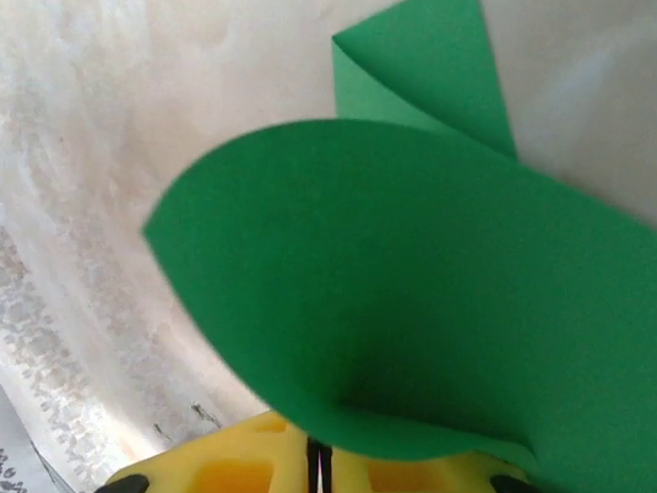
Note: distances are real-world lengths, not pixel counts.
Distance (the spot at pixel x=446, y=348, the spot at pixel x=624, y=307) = 2.2 cm
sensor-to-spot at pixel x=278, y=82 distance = 6.7 cm
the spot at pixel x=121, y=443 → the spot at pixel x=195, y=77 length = 23.1 cm
